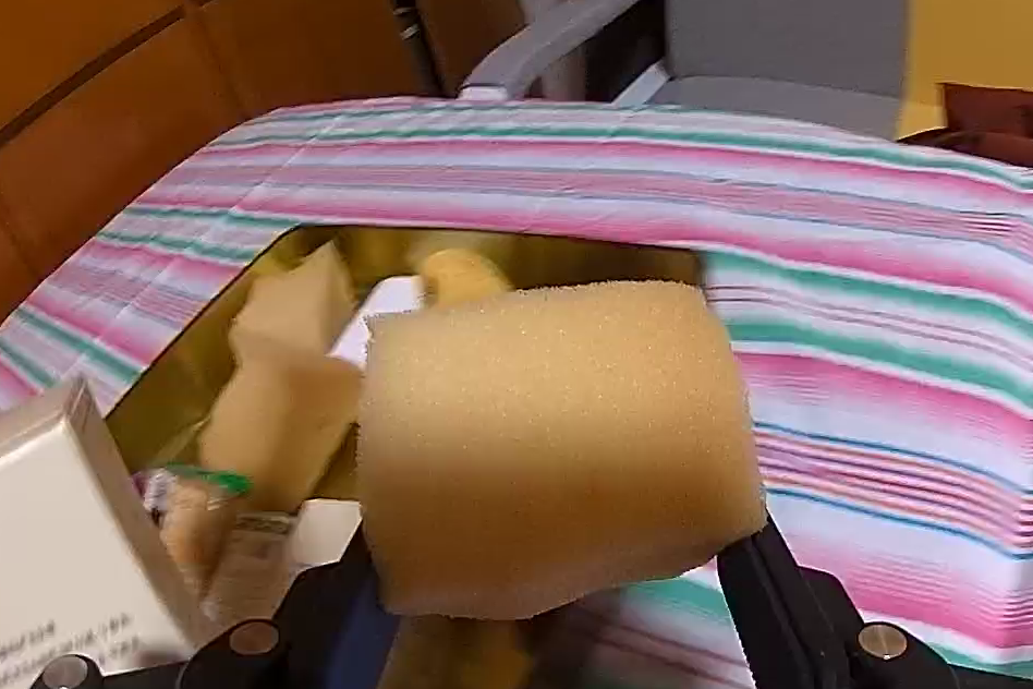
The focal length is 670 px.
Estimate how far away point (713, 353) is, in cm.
11.4
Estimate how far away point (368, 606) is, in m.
0.09
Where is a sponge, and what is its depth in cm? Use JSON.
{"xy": [558, 446], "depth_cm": 10.3}
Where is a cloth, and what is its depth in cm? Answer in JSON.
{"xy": [951, 422], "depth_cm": 24.9}
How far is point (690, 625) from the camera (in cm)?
21.7
